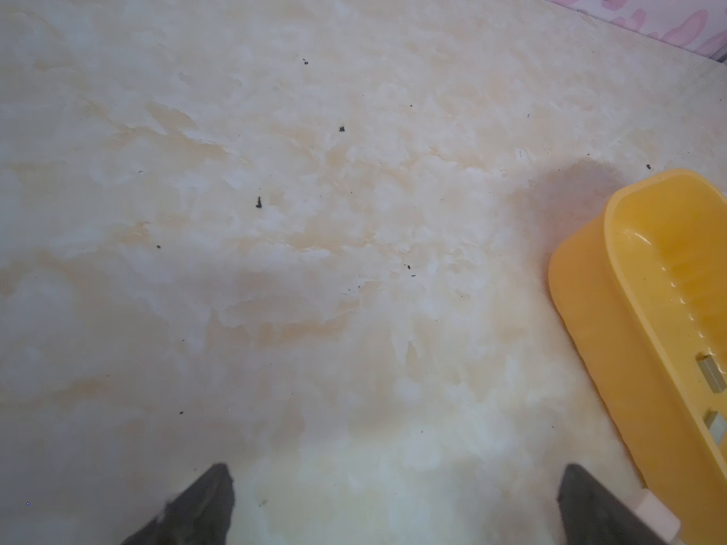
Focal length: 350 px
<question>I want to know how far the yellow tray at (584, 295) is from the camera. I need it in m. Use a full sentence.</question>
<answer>The range from the camera to the yellow tray at (584, 295) is 0.221 meters.</answer>
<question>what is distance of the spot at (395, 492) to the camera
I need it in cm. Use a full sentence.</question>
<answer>The distance from the camera to the spot at (395, 492) is 18.5 centimeters.</answer>
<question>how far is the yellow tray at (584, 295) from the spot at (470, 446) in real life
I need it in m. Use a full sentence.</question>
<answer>The actual distance between the spot at (470, 446) and the yellow tray at (584, 295) is close to 0.118 meters.</answer>
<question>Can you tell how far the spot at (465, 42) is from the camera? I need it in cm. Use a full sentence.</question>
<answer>The estimated depth of the spot at (465, 42) from the camera is 33.3 centimeters.</answer>
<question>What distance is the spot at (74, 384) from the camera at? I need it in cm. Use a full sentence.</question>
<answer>Measured from the camera, the spot at (74, 384) is 16.7 centimeters away.</answer>
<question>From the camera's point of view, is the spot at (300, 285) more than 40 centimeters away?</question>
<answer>no</answer>
